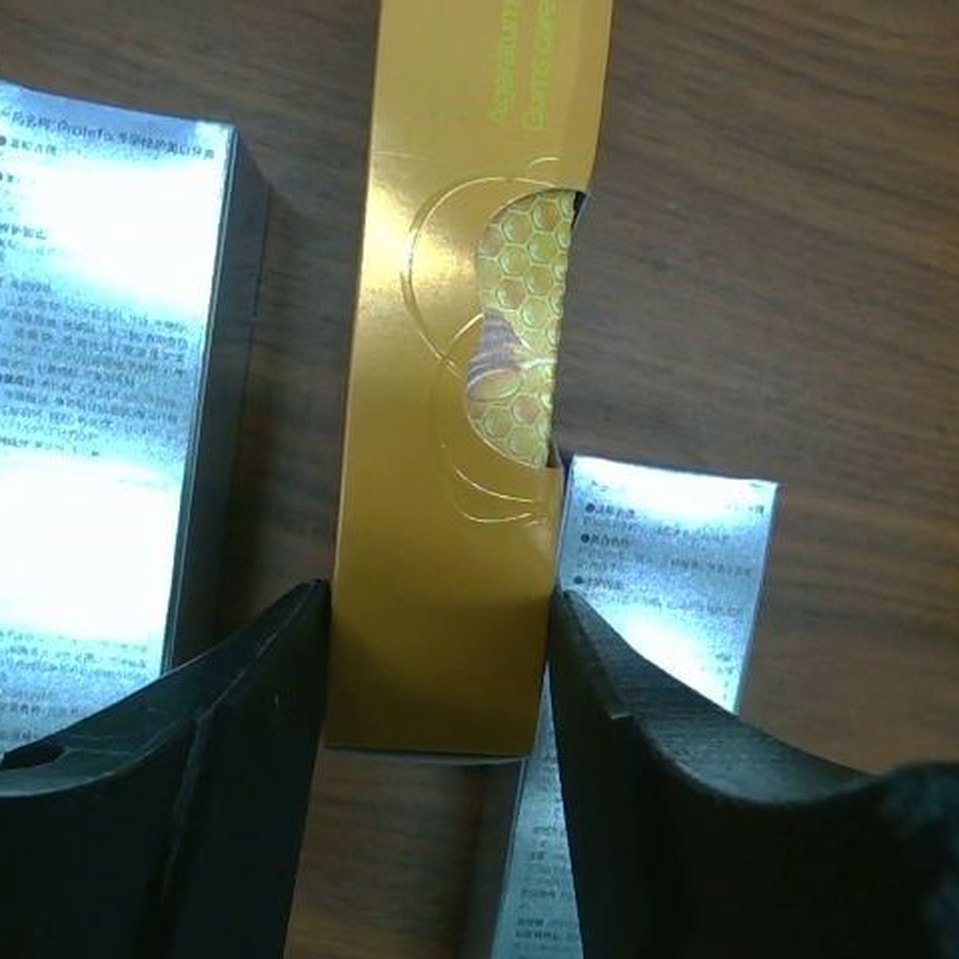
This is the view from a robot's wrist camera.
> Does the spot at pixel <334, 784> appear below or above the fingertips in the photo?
In the photo, the spot at pixel <334, 784> is below the fingertips.
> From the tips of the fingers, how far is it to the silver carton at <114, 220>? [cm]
The silver carton at <114, 220> is 9.1 cm away.
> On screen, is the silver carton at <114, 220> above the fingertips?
Yes.
